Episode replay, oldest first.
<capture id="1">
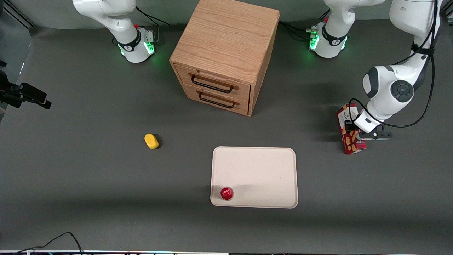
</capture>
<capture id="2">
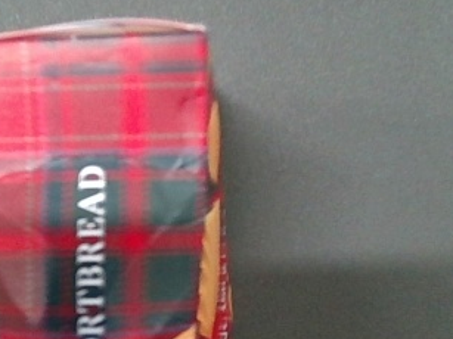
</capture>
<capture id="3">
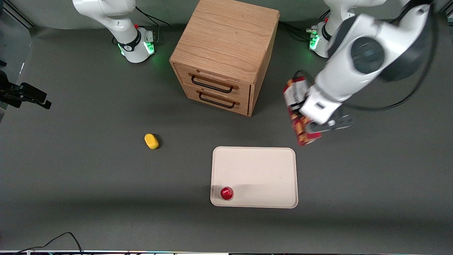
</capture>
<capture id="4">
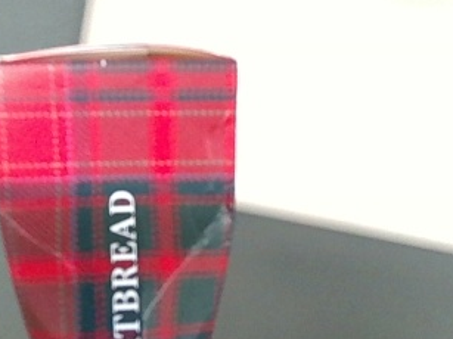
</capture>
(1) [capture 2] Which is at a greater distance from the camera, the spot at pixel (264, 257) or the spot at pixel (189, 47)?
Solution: spot at pixel (264, 257)
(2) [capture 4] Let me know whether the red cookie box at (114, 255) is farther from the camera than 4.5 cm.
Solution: yes
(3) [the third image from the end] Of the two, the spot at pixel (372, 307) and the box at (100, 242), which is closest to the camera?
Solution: box at (100, 242)
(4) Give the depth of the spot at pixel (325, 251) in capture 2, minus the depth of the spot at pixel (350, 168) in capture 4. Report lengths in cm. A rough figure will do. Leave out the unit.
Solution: -29
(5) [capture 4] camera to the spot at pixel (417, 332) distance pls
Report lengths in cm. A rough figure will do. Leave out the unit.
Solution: 51
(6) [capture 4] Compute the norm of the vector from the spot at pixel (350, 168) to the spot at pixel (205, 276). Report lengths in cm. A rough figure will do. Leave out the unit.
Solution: 40
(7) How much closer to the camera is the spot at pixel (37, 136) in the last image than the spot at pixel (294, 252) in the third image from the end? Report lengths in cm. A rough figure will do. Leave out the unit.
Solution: 11
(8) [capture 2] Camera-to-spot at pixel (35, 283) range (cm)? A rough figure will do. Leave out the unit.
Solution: 9
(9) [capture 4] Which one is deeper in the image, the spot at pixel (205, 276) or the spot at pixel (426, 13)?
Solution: spot at pixel (426, 13)
